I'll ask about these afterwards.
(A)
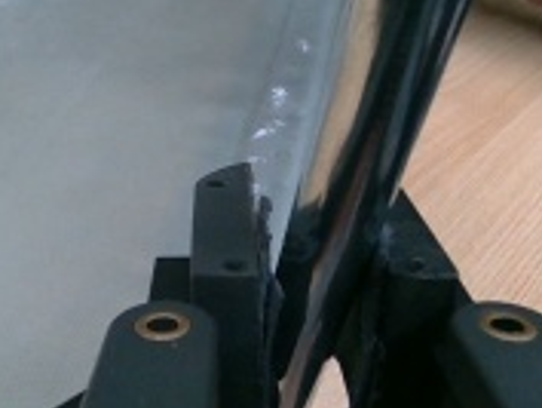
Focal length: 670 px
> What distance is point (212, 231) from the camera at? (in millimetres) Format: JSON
{"estimate_mm": 90}
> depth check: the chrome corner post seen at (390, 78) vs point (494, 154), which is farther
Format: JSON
{"estimate": "point (494, 154)"}
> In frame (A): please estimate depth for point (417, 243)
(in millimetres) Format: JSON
{"estimate_mm": 88}
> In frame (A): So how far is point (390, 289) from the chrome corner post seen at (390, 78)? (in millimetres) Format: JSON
{"estimate_mm": 26}
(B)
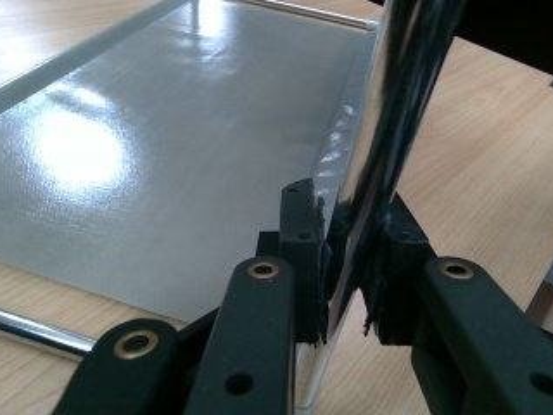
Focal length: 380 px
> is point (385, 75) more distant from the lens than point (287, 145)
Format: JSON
{"estimate": false}
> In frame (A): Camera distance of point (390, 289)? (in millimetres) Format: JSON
{"estimate_mm": 82}
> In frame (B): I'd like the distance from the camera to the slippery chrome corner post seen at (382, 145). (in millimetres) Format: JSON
{"estimate_mm": 71}
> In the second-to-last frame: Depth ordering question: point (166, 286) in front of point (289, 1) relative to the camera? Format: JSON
{"estimate": true}
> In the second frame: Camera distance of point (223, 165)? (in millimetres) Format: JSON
{"estimate_mm": 259}
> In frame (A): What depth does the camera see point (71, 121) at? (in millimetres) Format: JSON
{"estimate_mm": 260}
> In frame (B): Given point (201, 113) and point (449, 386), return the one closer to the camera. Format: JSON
{"estimate": "point (449, 386)"}
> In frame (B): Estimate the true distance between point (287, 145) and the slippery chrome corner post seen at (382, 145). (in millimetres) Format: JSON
{"estimate_mm": 214}
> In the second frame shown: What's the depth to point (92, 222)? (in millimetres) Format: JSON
{"estimate_mm": 213}
